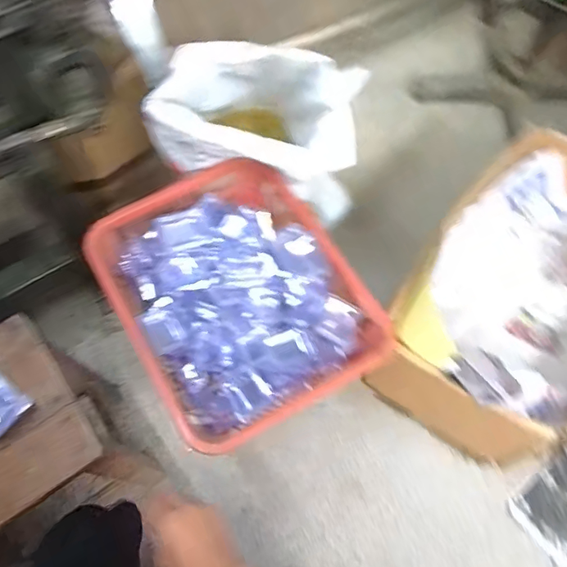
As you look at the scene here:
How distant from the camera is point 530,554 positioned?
107.2 centimetres

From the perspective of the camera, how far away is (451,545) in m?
1.058

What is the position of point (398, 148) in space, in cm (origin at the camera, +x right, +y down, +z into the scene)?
(34.2, -40.1, 151.5)

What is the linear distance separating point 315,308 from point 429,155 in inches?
34.01

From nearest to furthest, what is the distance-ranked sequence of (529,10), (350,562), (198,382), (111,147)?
1. (198,382)
2. (350,562)
3. (111,147)
4. (529,10)

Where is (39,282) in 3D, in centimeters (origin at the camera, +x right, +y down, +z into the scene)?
(-54.5, -0.2, 105.8)

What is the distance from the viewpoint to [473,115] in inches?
60.98

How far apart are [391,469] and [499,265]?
0.506m

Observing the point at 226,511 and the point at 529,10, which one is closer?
the point at 226,511

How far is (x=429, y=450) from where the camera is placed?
1087mm

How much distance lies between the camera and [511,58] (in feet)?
5.078

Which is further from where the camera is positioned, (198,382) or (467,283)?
(467,283)

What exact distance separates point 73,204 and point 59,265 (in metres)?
0.343

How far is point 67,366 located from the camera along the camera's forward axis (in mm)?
903

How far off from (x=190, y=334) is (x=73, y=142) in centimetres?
61.1

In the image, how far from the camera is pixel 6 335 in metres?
0.682

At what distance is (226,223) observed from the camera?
91.0cm

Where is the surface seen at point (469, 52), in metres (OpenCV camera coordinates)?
(0.563, -0.698, 1.567)

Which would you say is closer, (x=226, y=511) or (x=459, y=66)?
(x=226, y=511)

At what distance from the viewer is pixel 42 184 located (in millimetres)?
1279

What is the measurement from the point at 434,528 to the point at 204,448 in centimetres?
62.3

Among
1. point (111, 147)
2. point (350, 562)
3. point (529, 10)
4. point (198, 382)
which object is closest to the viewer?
point (198, 382)

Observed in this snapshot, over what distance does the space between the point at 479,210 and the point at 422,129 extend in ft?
1.673
